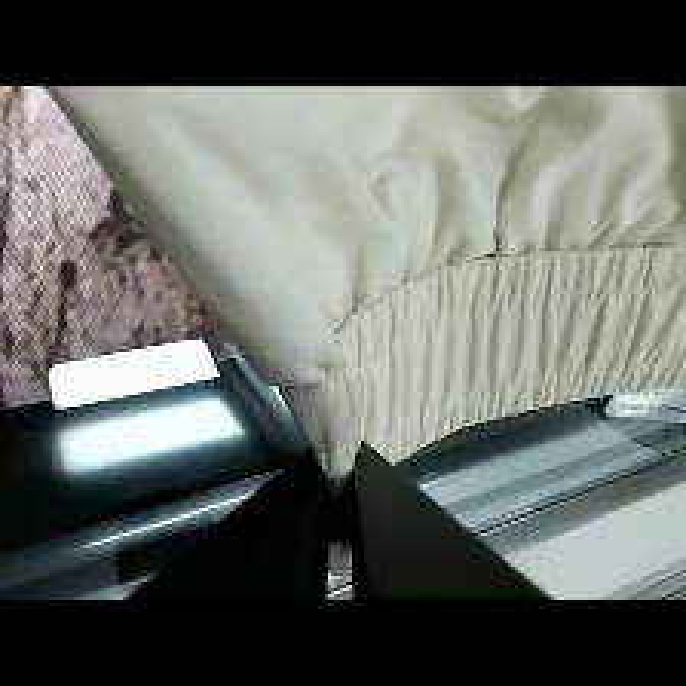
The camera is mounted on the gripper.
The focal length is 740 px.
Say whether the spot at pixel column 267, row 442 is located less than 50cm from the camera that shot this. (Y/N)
Y
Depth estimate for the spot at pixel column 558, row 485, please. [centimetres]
31.4cm
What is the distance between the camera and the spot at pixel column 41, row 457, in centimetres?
19.4cm
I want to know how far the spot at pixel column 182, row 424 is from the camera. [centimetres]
20.9cm
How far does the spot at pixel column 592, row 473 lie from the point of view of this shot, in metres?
0.322m
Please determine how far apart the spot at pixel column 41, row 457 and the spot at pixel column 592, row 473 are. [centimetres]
23.3cm
